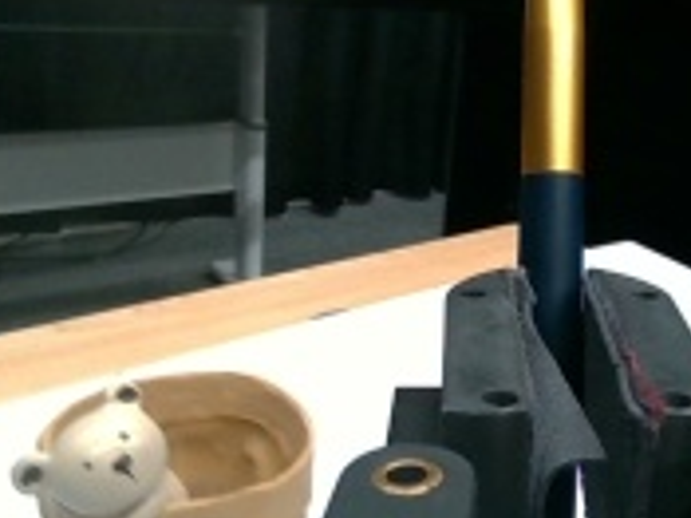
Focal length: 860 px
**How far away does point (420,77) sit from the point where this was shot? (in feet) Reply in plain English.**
Somewhere near 8.4 ft.

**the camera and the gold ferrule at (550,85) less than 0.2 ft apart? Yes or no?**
no

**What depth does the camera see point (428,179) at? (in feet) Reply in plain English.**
8.9 ft.

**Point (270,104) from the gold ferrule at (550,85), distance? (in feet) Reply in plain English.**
Approximately 7.4 ft.

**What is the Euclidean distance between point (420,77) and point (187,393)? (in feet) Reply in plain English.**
Around 7.8 ft.

